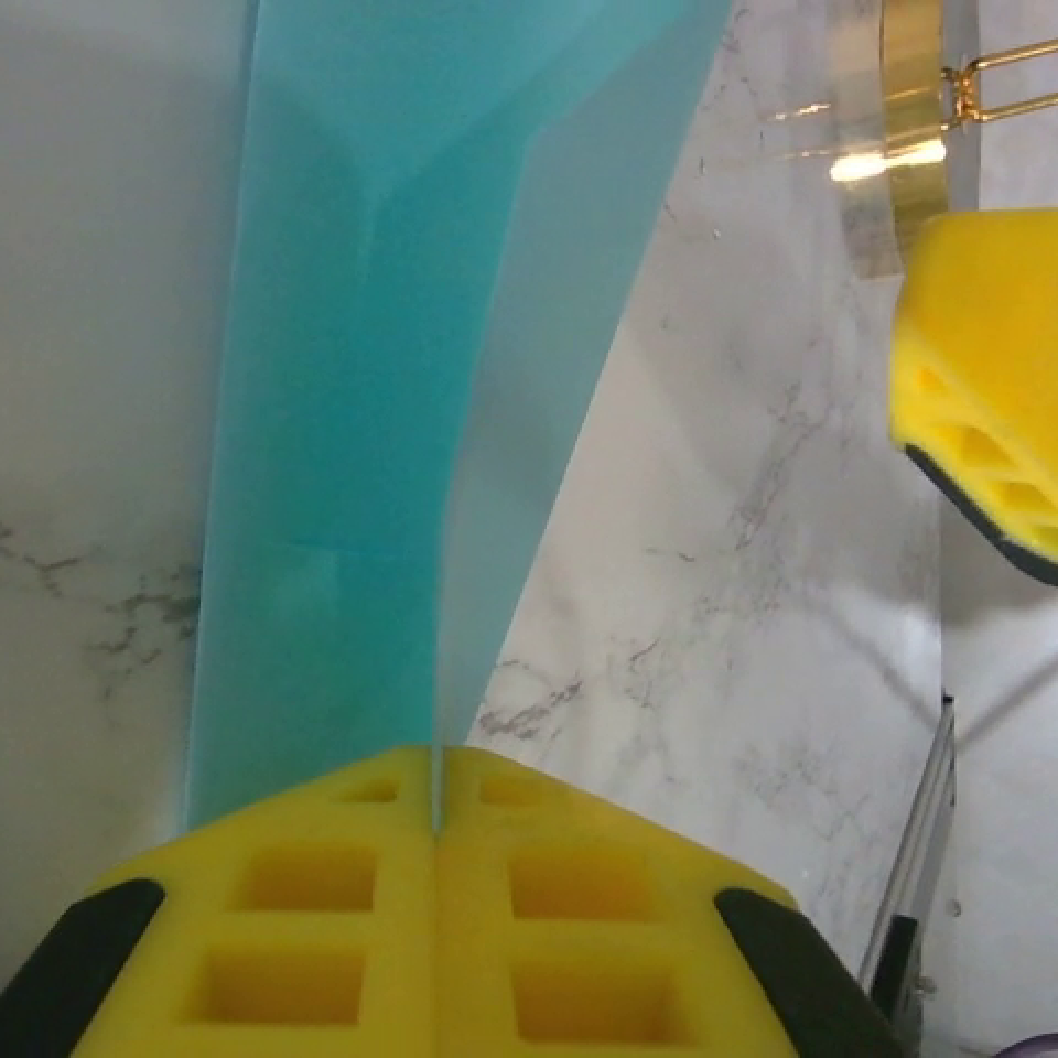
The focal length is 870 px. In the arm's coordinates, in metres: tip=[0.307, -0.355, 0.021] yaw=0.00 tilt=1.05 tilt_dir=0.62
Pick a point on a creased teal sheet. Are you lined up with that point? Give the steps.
Creased teal sheet: pixel (459, 159)
Where the gripper would land if it went straight down: (370, 779)
Offset right in the picture ≈ 0.012 m
Offset up in the picture ≈ 0.077 m
Picture right, in the arm's axes = (cos(yaw), sin(yaw)) = (cos(0.00), sin(0.00)) = (1.000, 0.000)
Picture up, in the arm's axes = (-sin(yaw), cos(yaw)) = (0.000, 1.000)
Move = offset right × picture right + offset up × picture up = 0.012 × (1.000, 0.000) + 0.077 × (0.000, 1.000) = (0.012, 0.077) m
New position = tip + move = (0.307, -0.355) + (0.012, 0.077) = (0.319, -0.278) m
Length of the move = √(0.012² + 0.077²) = 0.078 m
Lined up (within 0.02 m)? 0.078 ≥ 0.02, so no
